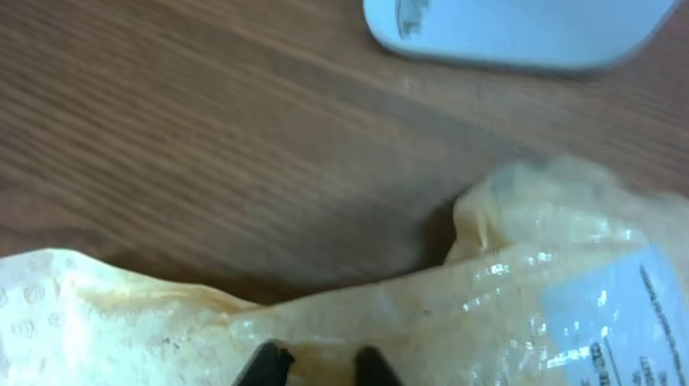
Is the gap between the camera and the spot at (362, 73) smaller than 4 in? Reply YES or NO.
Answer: NO
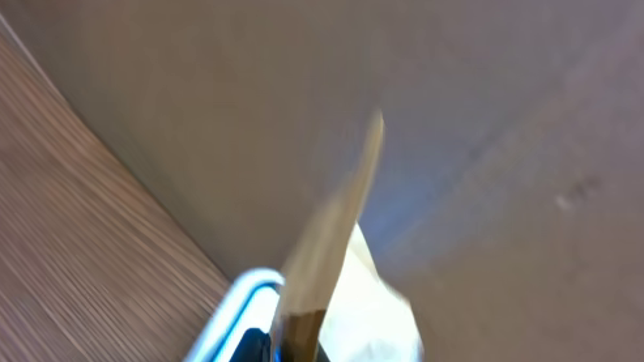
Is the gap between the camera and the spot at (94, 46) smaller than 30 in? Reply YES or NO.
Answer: YES
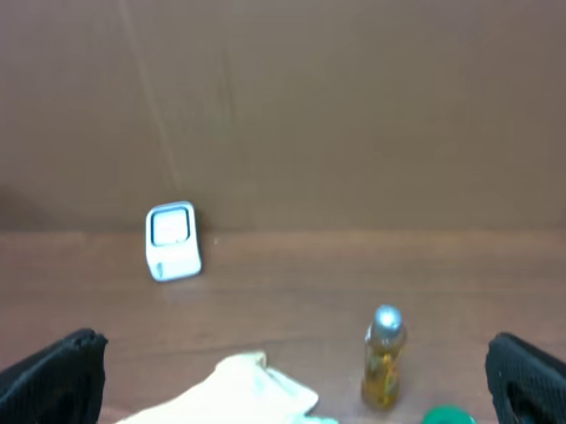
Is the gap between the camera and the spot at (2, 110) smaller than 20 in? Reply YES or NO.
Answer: NO
